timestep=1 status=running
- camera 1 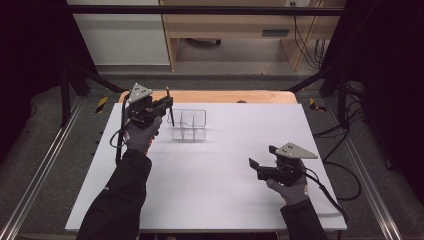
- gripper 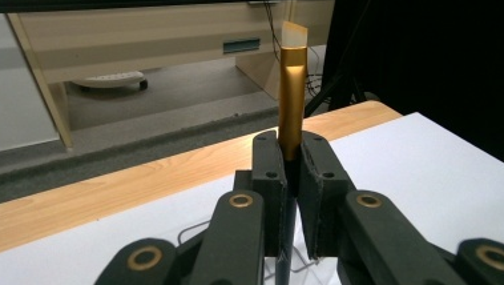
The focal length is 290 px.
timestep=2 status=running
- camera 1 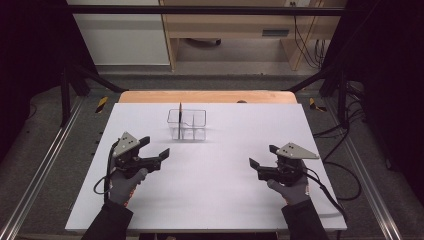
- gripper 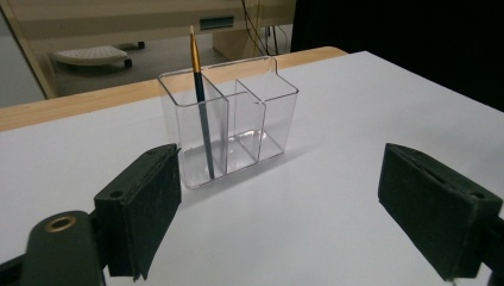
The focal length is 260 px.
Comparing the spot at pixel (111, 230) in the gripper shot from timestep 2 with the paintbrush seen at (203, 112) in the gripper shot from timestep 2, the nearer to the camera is the spot at pixel (111, 230) in the gripper shot from timestep 2.
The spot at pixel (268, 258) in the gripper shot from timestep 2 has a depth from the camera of 21.7 centimetres.
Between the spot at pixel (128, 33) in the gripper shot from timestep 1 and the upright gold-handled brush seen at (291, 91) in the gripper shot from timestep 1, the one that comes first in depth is the upright gold-handled brush seen at (291, 91) in the gripper shot from timestep 1.
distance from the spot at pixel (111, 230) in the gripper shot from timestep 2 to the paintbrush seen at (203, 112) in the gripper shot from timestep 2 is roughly 15.8 centimetres
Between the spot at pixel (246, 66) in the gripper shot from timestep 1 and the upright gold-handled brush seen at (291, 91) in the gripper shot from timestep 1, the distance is 203.9 centimetres.
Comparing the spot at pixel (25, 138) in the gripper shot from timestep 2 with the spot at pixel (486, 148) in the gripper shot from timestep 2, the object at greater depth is the spot at pixel (486, 148) in the gripper shot from timestep 2.
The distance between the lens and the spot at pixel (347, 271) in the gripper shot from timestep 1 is 7.2 centimetres.
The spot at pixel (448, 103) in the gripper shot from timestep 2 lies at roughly 45.7 centimetres from the camera.
